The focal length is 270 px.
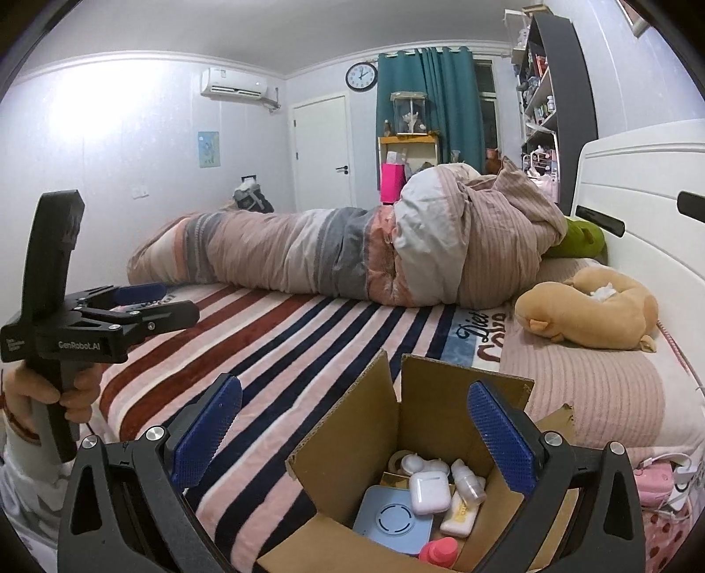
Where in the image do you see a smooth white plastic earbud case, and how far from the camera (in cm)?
(428,492), 22.1 cm

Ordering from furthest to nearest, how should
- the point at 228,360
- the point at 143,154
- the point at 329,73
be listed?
1. the point at 329,73
2. the point at 143,154
3. the point at 228,360

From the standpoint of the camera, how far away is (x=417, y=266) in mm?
626

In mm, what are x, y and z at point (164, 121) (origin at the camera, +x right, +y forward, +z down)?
(-1763, 1671, -1687)

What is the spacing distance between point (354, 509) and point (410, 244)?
537mm

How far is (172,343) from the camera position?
0.585m

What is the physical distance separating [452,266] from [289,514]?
56.8cm

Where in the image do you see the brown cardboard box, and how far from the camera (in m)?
(353, 445), 0.218 m

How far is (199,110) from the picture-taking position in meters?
1.953

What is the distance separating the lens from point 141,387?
1.407ft

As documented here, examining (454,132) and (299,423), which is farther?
(454,132)

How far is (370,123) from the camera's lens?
2689 mm

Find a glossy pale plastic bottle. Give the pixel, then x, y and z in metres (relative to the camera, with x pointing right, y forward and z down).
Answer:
(468, 481), at (0.129, 0.231, 0.199)

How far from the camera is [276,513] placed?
24.5 centimetres

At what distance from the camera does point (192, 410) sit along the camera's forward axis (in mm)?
78

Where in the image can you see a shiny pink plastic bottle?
(439,551)

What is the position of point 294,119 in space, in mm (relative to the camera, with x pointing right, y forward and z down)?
(-779, 3025, -2462)

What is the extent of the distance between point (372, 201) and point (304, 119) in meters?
1.489

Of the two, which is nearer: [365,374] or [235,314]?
[365,374]

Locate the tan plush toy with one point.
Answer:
(586, 309)

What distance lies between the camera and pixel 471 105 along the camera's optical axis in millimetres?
2039

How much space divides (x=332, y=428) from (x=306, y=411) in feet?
0.799
